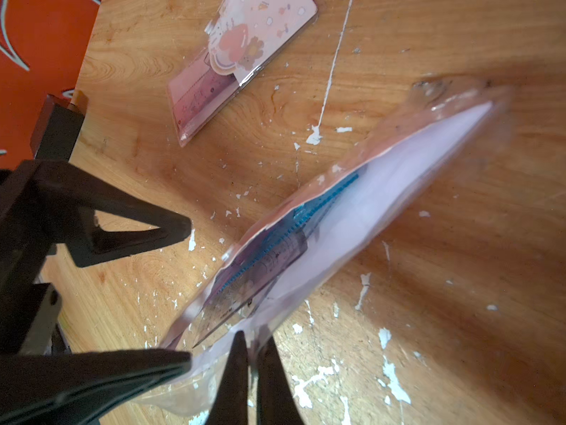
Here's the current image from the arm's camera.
Input: does point (141, 272) sit closer to the lens than point (57, 359) does
Yes or no?
Output: No.
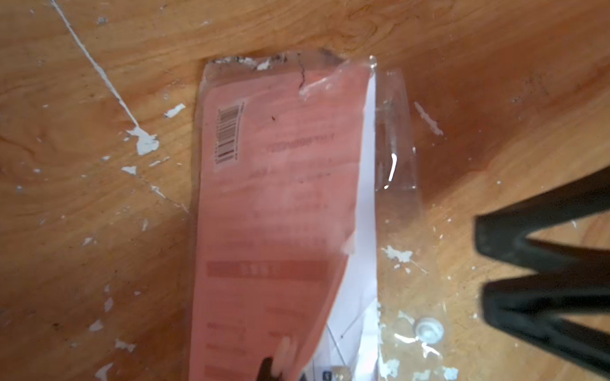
Input: does point (174, 306) sit closer to the lens than point (574, 6) does
Yes or no?
Output: Yes.
